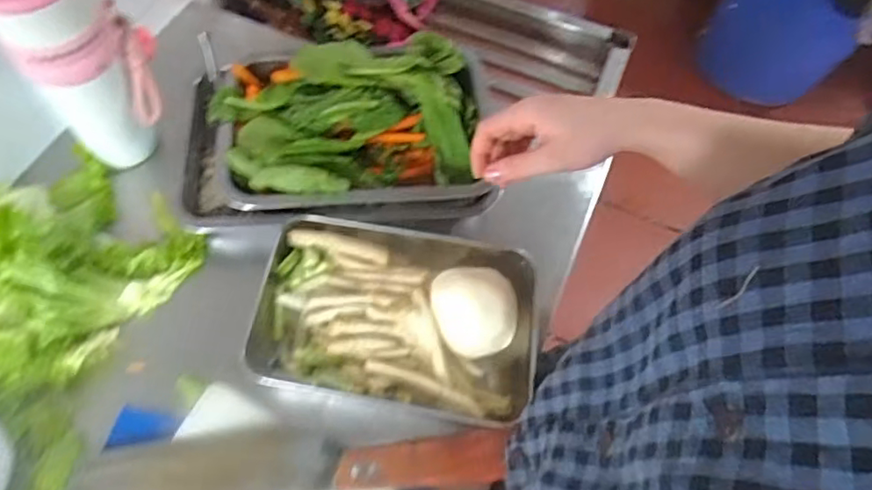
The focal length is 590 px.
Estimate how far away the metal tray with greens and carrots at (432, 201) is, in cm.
56.1
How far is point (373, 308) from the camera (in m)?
0.449
